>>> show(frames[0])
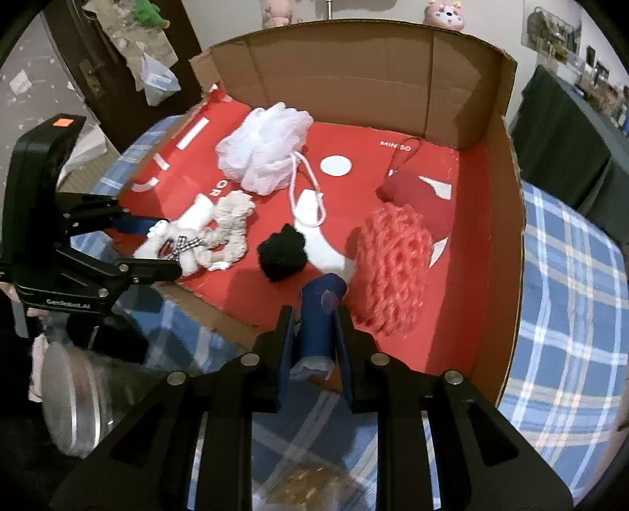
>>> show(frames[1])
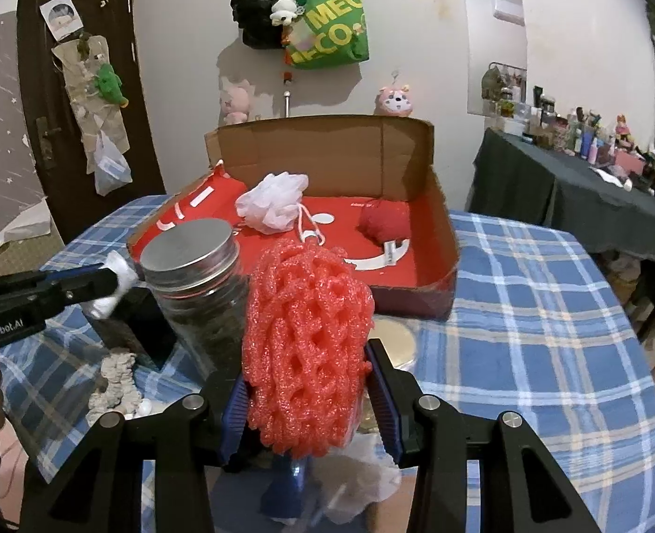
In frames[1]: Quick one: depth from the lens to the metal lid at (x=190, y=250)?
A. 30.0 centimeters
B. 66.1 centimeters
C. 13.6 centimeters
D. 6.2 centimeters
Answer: C
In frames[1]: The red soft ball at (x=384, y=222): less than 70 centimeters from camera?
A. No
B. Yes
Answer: B
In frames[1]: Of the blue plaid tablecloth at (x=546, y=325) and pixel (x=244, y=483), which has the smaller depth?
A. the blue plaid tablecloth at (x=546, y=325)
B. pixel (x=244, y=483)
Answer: B
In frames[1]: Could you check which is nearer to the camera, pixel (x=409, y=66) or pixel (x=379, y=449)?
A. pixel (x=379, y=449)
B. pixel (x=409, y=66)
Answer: A
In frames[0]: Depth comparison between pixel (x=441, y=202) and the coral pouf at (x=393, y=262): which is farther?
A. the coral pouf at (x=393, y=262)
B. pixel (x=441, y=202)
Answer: B
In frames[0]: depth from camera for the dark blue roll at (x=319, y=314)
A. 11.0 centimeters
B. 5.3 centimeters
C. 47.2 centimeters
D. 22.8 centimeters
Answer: A
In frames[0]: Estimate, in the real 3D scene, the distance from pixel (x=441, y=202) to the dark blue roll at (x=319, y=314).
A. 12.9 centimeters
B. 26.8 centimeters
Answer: A
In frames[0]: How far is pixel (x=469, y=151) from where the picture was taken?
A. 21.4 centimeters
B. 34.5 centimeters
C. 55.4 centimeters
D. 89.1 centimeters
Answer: A
